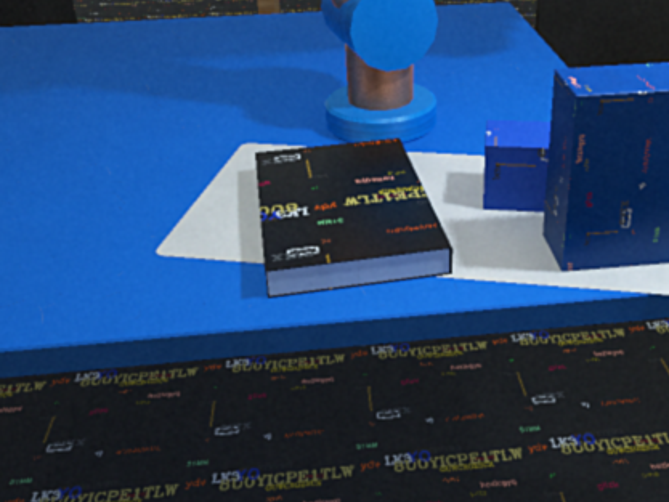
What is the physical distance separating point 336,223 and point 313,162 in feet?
0.434

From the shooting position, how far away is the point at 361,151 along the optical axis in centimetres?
86.5

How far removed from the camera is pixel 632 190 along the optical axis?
0.654 meters

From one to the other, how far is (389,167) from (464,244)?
0.438 ft

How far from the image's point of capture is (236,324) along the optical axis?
2.189ft

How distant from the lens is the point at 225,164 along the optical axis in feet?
3.026

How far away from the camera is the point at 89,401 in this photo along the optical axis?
5.739ft

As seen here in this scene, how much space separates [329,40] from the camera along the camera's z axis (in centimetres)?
129.7

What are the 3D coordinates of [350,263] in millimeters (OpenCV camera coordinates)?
(14, 11, 689)

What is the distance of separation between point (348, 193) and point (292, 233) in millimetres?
88

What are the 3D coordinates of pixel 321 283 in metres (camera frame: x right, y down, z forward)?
(-0.011, 0.027, 0.695)

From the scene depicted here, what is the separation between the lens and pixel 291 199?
0.782 metres

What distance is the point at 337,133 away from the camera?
0.957 meters

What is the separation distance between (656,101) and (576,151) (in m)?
0.074

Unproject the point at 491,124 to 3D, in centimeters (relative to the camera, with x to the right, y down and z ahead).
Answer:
(16.1, -12.9, 79.9)

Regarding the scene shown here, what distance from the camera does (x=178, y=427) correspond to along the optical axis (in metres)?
1.665
